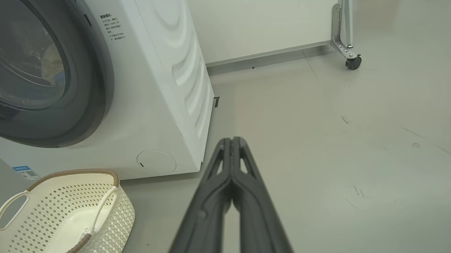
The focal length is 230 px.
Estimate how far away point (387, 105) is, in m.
0.743
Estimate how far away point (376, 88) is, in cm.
82.7
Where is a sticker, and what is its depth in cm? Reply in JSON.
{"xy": [109, 20], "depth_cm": 39.0}
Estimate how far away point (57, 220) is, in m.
0.615
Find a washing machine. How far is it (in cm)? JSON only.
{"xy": [74, 82], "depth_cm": 45.3}
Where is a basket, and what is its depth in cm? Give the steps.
Position in the image: (62, 238)
Endpoints: (5, 202), (128, 234)
Span in the image = sqrt((128 - 5)^2 + (234 - 202)^2) = 127 px
Real span ≈ 31.0 cm
Distance = focal length * real span / span in the image = 230 * 31.0 / 127 = 56.1 cm
